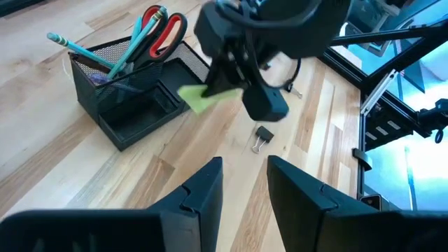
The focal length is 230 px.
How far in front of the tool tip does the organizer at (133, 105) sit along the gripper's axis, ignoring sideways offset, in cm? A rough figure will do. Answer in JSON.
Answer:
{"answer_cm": 25}
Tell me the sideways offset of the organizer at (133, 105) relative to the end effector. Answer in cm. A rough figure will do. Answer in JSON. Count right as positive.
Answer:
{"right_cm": -16}
